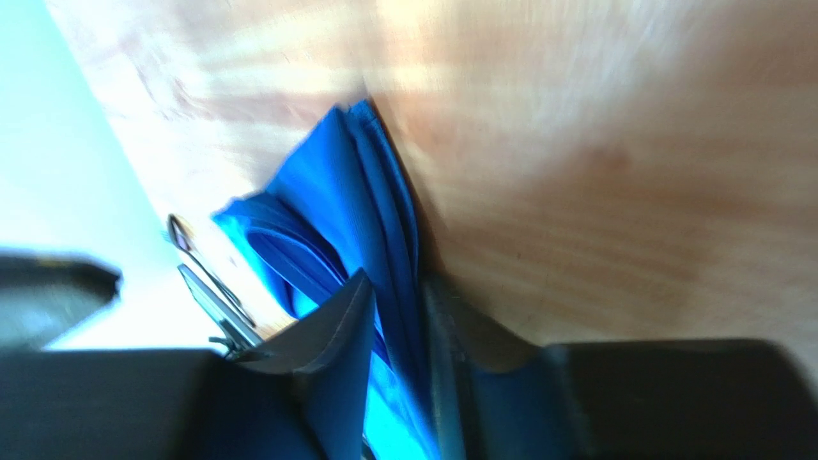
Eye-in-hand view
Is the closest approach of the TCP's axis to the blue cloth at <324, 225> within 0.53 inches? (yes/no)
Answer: No.
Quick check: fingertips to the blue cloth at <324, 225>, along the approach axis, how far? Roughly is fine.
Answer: 1 inch.
